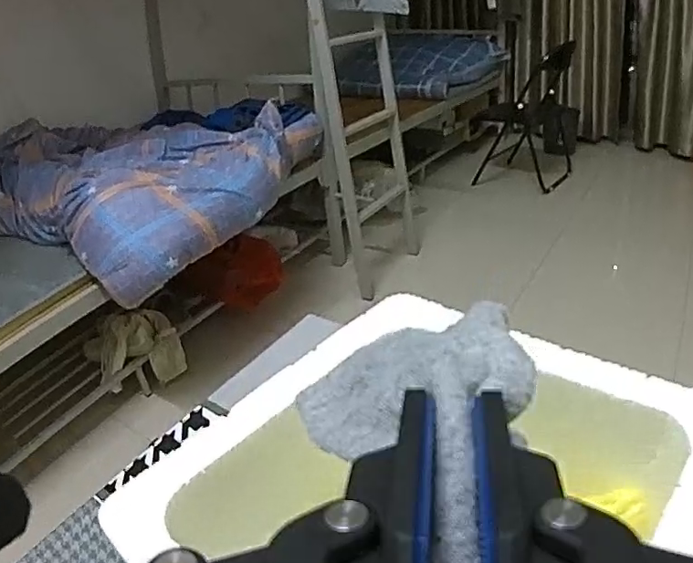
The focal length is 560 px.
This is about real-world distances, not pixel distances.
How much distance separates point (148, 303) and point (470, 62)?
2.38 m

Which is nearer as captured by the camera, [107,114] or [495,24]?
[107,114]

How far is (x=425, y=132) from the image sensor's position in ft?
10.36

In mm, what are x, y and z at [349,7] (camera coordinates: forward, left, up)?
(1875, 21, 992)

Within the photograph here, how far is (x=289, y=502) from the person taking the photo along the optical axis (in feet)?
0.75

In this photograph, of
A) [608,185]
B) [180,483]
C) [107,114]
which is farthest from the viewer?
[608,185]

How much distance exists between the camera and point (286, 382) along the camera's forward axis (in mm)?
231

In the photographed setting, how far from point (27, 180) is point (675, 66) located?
11.452 ft

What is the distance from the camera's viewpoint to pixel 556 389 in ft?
0.70

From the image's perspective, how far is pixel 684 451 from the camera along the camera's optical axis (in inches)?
6.60

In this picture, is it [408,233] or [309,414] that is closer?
[309,414]

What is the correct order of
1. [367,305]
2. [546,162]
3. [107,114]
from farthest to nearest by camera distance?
1. [546,162]
2. [107,114]
3. [367,305]

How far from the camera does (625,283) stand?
75.05 inches

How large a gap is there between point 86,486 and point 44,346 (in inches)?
23.10

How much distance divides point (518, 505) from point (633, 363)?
1.69 meters

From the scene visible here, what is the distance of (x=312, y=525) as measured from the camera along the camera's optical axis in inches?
3.09

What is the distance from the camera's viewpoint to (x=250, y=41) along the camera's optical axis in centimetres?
282.1

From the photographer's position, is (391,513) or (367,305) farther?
(367,305)

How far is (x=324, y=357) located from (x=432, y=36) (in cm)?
361.1

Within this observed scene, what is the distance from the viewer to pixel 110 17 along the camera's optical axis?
2116 millimetres

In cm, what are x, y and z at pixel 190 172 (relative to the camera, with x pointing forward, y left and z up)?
(144.2, 42.4, 28.5)

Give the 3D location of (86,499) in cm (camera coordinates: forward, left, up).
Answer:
(129.7, 71.4, -57.0)

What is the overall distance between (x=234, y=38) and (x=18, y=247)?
66.55 inches
